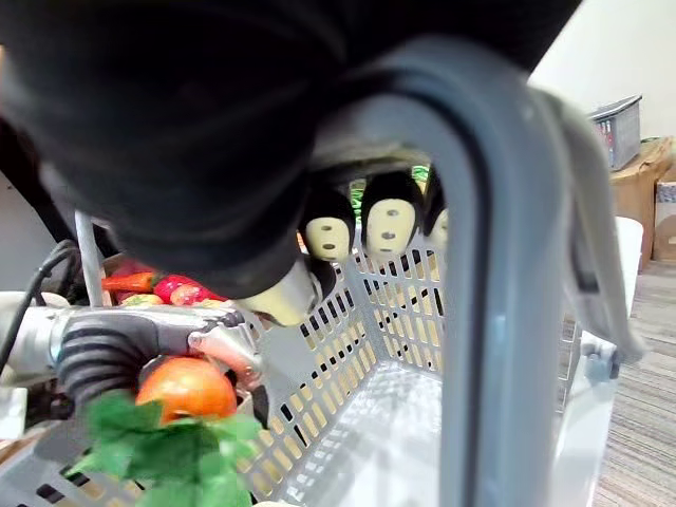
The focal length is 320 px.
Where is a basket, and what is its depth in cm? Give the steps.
Position in the image: (618, 120)
Edges: (614, 102), (635, 155)
Size in the image = √((635 - 614)² + (155 - 102)²) = 57 px
Real size ≈ 18.7 cm
Depth = focal length × real size / size in the image = 320 × 18.7 / 57 = 105.0 cm
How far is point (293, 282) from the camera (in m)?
0.09
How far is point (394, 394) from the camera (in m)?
0.37
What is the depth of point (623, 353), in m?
0.12
